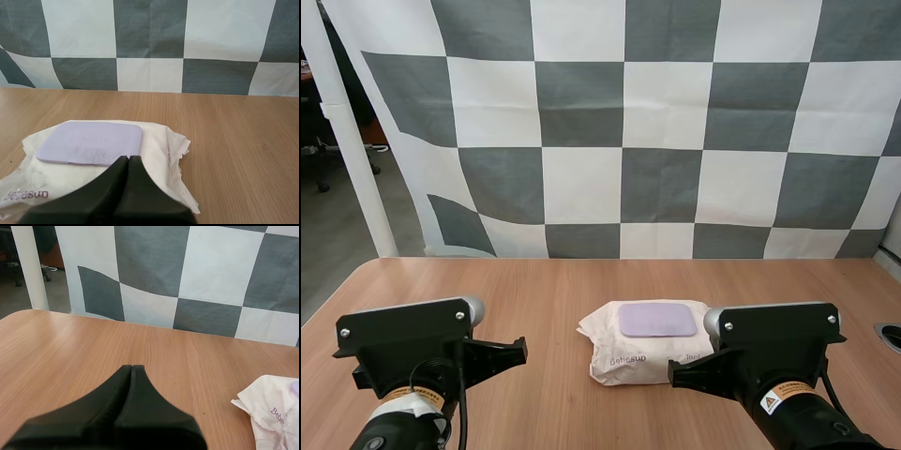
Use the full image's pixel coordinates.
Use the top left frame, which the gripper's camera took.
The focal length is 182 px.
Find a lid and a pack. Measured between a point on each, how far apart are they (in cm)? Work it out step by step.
Lid: at (91, 143), depth: about 19.7 cm
Pack: at (159, 154), depth: about 19.5 cm
Offset in the image plane: about 7.4 cm
Depth offset = 19.7 - 19.5 = 0.2 cm
Distance = sqrt(offset in the image plane^2 + depth offset^2) = sqrt(7.4^2 + 0.2^2) = 7.4 cm
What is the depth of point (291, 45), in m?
0.346
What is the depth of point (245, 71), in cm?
39.3
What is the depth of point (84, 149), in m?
0.189
